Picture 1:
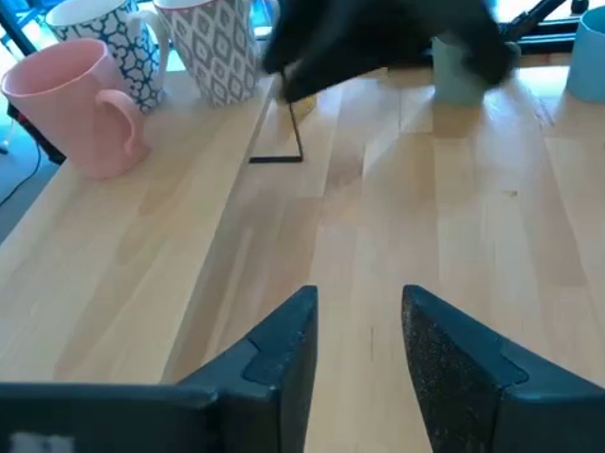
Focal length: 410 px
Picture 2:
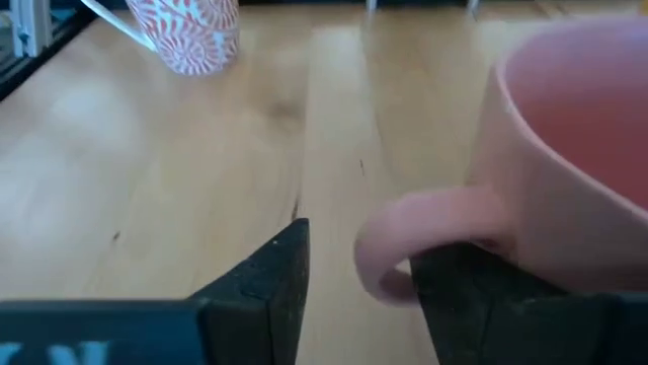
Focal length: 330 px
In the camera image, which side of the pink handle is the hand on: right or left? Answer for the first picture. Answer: right
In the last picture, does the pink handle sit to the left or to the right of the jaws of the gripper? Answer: right
